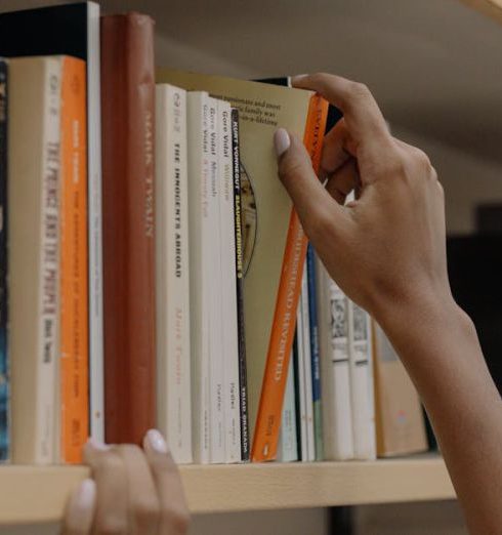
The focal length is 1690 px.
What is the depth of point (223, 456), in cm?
89.1
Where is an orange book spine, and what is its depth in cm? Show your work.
Location: (75, 263)
Edge pixels: (72, 57), (75, 460)
Apparent span = √((75 − 72)² + (460 − 57)²) = 403 px
Actual span ≈ 19.2 cm
Depth = focal length × actual span / apparent span = 1690 × 19.2 / 403 = 80.5 cm
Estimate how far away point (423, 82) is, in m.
1.249
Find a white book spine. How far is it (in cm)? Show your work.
Location: (49, 274)
Edge pixels: (46, 461), (52, 62)
Apparent span = √((52 − 46)² + (461 − 62)²) = 399 px
Actual span ≈ 18.7 cm
Depth = focal length × actual span / apparent span = 1690 × 18.7 / 399 = 79.2 cm
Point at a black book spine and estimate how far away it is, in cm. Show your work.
Location: (241, 290)
Edge pixels: (235, 112), (244, 459)
Apparent span = √((244 − 235)² + (459 − 112)²) = 347 px
Actual span ≈ 18.9 cm
Depth = focal length × actual span / apparent span = 1690 × 18.9 / 347 = 92.0 cm
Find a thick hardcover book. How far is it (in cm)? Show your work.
Location: (129, 225)
Edge pixels: (129, 13), (129, 441)
Apparent span = 441 − 13 = 428 px
Actual span ≈ 21.0 cm
Depth = focal length × actual span / apparent span = 1690 × 21.0 / 428 = 82.9 cm
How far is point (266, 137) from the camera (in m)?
0.965
